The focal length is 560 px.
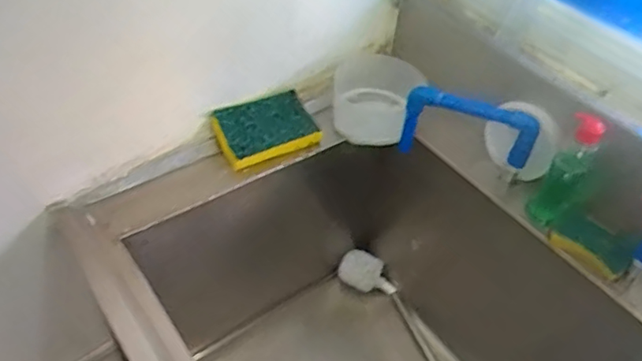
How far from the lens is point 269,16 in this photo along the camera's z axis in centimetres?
76.9

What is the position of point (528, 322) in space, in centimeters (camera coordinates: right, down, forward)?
(43.1, 29.6, 115.6)

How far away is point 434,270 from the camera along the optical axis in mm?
1134

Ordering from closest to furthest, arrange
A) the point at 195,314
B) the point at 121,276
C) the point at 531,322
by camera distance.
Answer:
the point at 121,276, the point at 195,314, the point at 531,322

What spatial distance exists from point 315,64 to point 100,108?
388 millimetres

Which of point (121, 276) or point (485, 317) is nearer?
point (121, 276)

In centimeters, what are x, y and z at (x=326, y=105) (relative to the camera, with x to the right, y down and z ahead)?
(0.9, -11.8, 87.3)

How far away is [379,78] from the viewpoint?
3.174 ft

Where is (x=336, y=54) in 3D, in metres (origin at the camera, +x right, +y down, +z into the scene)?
(0.026, -0.210, 0.928)

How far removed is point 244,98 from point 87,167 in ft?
0.813

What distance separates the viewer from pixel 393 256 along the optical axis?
3.623ft

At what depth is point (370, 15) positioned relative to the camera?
88.8 cm

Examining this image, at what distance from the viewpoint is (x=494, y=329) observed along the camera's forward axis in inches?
46.11

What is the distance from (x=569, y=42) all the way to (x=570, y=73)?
45 millimetres

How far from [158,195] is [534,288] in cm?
79.3

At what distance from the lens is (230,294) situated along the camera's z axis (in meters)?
0.893

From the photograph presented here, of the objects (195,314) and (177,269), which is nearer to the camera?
(177,269)

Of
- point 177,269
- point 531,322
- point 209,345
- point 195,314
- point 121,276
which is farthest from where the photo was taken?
point 531,322

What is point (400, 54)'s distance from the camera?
94.2 centimetres

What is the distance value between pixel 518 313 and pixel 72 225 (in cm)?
88.9

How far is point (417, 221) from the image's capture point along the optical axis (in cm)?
107.3

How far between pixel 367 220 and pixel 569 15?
0.475 metres

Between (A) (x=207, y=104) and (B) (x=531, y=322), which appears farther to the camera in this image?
(B) (x=531, y=322)
